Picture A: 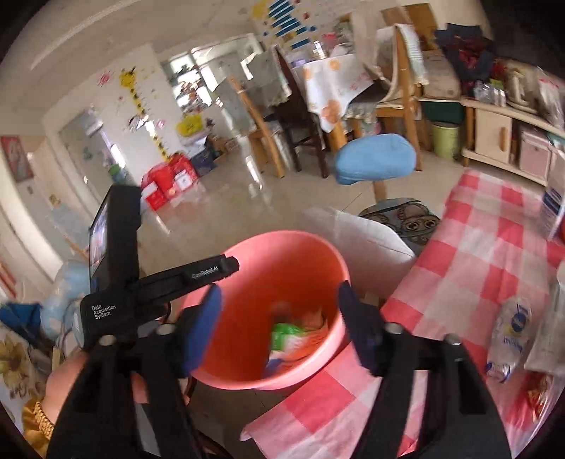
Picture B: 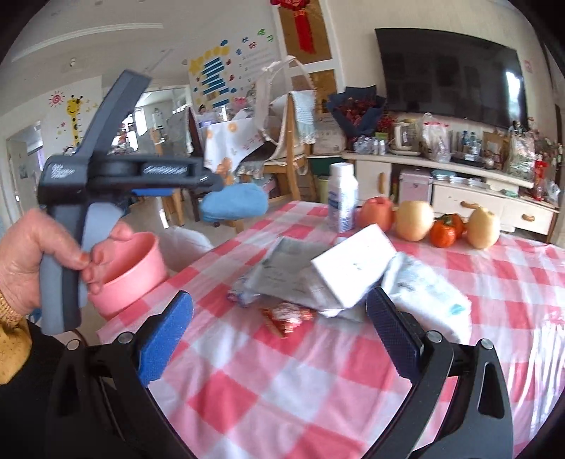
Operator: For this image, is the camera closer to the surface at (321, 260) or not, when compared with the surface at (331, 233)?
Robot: yes
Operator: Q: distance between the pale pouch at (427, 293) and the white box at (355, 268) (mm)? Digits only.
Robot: 91
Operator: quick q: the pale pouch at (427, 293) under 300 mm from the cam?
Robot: yes
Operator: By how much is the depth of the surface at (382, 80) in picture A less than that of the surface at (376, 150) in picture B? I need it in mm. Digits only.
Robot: 336
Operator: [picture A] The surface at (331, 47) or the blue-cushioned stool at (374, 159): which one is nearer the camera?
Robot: blue-cushioned stool at (374, 159)
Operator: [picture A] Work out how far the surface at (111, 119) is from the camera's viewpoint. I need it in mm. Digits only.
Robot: 2048
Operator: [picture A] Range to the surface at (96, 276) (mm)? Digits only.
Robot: 100
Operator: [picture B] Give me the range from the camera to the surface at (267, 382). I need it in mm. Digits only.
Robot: 174
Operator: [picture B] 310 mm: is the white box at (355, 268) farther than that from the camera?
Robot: no
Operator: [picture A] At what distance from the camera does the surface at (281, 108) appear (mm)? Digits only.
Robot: 1302
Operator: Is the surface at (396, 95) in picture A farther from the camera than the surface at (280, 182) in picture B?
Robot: no
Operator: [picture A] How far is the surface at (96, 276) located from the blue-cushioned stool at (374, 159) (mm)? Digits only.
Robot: 625
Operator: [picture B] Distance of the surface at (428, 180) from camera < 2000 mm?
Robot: yes
